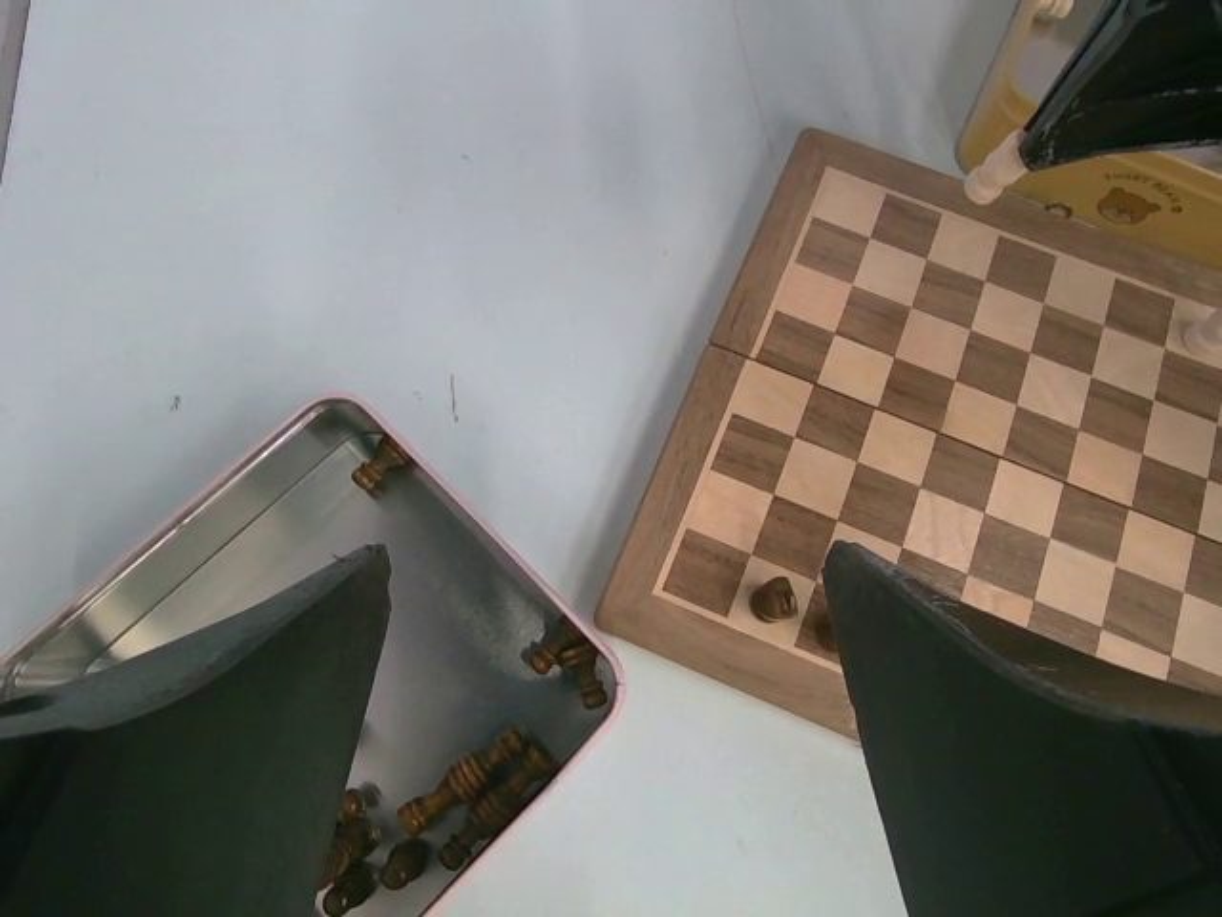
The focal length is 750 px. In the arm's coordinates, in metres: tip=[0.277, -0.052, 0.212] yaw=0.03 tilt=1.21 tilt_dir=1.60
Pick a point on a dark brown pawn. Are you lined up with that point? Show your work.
Dark brown pawn: pixel (468, 774)
Spot straight below the gripper: (610, 639)
Error right in the image ≈ -0.059 m
Error up in the image ≈ -0.053 m
Image right, in the arm's axes = (cos(yaw), sin(yaw)) = (cos(0.03), sin(0.03)) = (1.000, 0.030)
Image up, in the arm's axes = (-sin(yaw), cos(yaw)) = (-0.030, 1.000)
Move = error right * image right + error up * image up = -0.059 * (1.000, 0.030) + (-0.053) * (-0.030, 1.000) = (-0.057, -0.055) m
Target = tip + move = (0.277, -0.052) + (-0.057, -0.055) = (0.220, -0.107) m
Distance to move = sqrt((-0.057)^2 + (-0.055)^2) = 0.079 m
Lined up (within 0.02 m)? 0.079 >= 0.02, so no
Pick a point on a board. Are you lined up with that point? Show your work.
Board: pixel (951, 386)
Spot straight below the gripper: (610, 639)
Error right in the image ≈ 0.161 m
Error up in the image ≈ 0.114 m
Image right, in the arm's axes = (cos(yaw), sin(yaw)) = (cos(0.03), sin(0.03)) = (1.000, 0.030)
Image up, in the arm's axes = (-sin(yaw), cos(yaw)) = (-0.030, 1.000)
Move = error right * image right + error up * image up = 0.161 * (1.000, 0.030) + 0.114 * (-0.030, 1.000) = (0.158, 0.119) m
Target = tip + move = (0.277, -0.052) + (0.158, 0.119) = (0.435, 0.067) m
Distance to move = sqrt(0.158^2 + 0.119^2) = 0.198 m
Lined up (within 0.02 m)? 0.198 >= 0.02, so no
